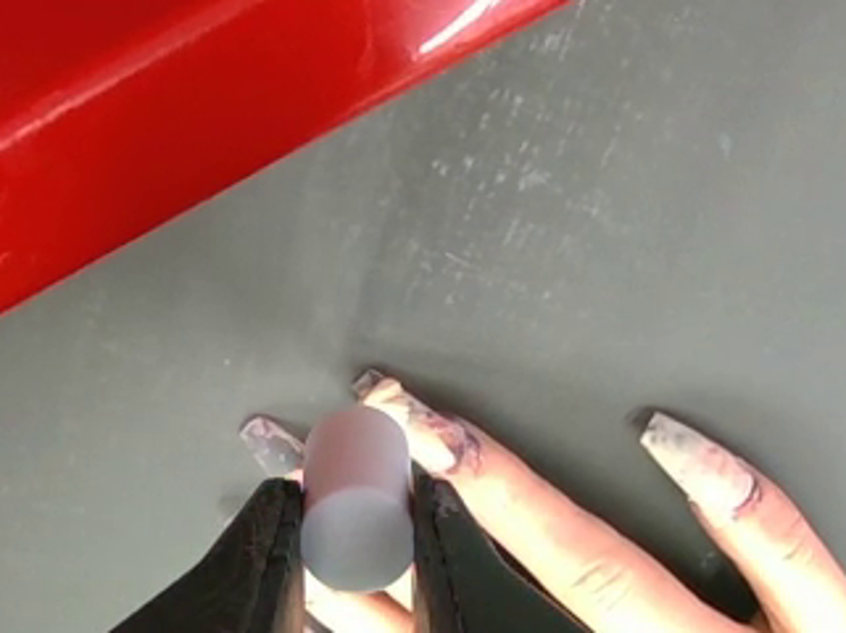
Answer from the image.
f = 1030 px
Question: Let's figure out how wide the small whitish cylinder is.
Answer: 1.3 centimeters

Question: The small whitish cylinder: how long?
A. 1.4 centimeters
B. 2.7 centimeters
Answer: B

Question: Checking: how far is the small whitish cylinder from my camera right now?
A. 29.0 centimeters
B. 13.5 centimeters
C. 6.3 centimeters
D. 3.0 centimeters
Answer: B

